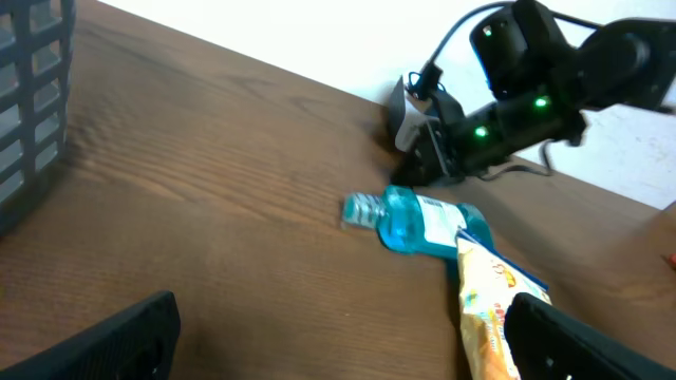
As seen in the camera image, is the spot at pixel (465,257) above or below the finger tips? above
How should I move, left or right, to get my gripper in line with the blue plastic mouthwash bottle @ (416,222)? right
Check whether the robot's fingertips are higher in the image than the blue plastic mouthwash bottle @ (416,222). no
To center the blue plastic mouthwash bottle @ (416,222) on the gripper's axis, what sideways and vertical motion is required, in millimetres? right by 79 / down by 112
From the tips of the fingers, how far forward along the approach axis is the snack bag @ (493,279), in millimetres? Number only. 183
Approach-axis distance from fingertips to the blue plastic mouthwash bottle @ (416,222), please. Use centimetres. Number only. 23.3
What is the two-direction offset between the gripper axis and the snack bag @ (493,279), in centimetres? right by 14.6 / down by 14.4
